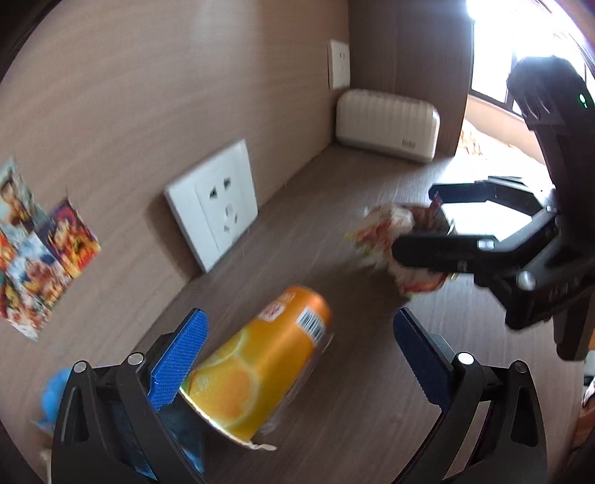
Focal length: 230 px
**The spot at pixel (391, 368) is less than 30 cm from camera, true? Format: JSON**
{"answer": true}

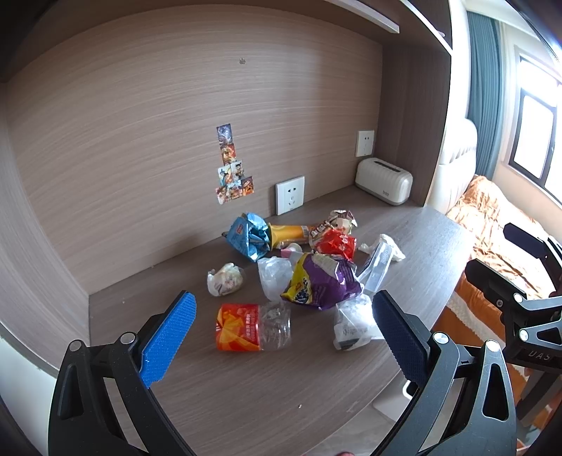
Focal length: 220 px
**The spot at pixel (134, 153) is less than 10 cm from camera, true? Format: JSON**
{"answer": false}

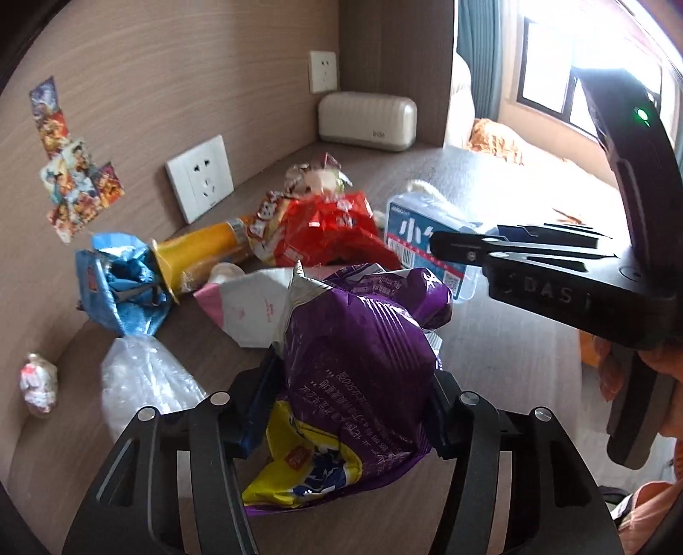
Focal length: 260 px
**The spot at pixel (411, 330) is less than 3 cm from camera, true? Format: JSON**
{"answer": false}

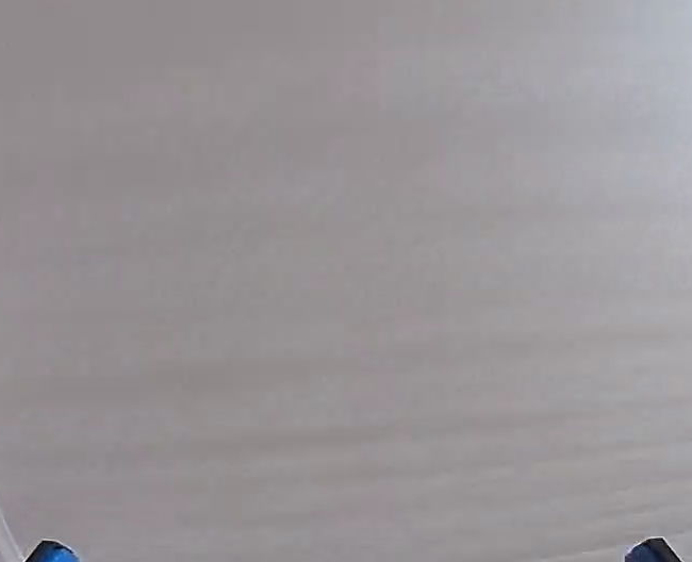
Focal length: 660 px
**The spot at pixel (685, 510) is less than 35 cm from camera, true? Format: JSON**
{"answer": true}

